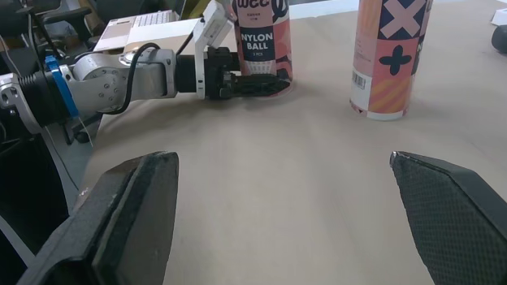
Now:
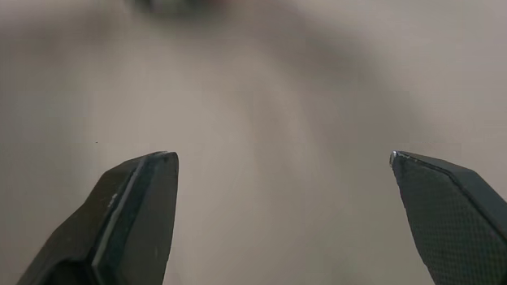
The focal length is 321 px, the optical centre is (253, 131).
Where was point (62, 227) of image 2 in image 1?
on the gripper
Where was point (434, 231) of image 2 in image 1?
on the gripper
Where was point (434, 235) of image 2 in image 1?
on the gripper
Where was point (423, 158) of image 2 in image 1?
on the gripper
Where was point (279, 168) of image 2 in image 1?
out of view
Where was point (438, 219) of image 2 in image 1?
on the gripper
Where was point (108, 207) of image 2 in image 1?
on the gripper
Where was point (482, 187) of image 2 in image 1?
on the gripper
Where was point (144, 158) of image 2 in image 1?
on the gripper
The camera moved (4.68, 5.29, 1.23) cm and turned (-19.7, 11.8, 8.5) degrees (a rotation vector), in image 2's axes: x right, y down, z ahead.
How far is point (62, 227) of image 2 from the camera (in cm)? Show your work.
Match in image 1: it moves with the camera, so can't triangulate
Depth ≈ 6.1 cm
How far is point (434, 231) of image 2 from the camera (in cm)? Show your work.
Match in image 1: it moves with the camera, so can't triangulate
Depth ≈ 7.9 cm
